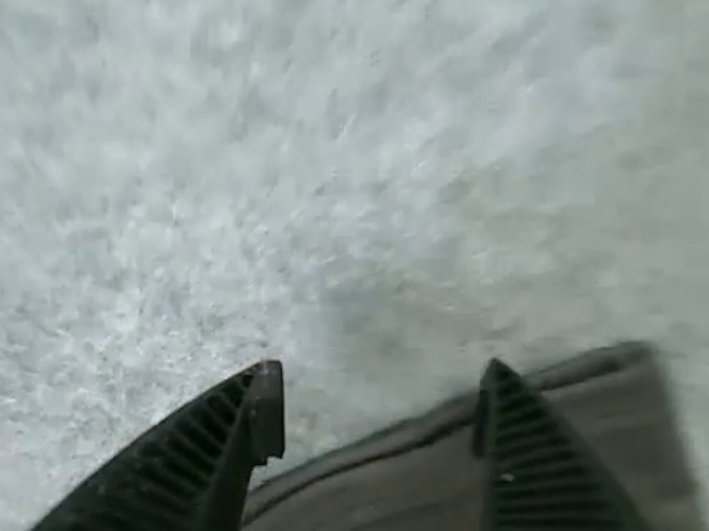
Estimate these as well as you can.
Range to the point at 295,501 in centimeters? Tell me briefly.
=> Close to 15.4 centimetres.
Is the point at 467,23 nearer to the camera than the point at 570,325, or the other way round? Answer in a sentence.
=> It looks like the point at 467,23 is nearer.
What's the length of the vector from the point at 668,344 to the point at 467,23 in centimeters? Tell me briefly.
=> Best guess: 8.8 centimetres.
